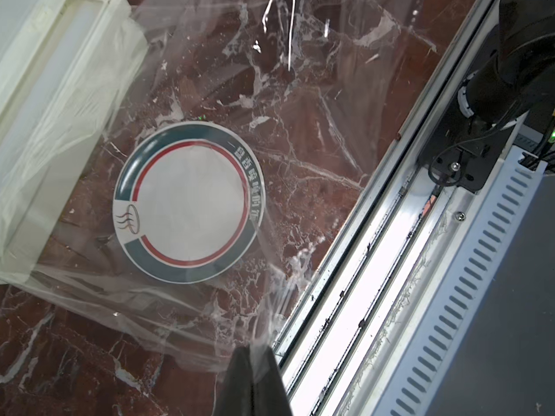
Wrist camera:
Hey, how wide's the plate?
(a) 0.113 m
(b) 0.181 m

b

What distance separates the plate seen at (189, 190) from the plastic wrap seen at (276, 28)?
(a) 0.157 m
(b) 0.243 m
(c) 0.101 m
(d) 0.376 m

b

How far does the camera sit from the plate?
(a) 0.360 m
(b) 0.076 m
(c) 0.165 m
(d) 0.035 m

a

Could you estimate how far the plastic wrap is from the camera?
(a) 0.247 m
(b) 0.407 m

b

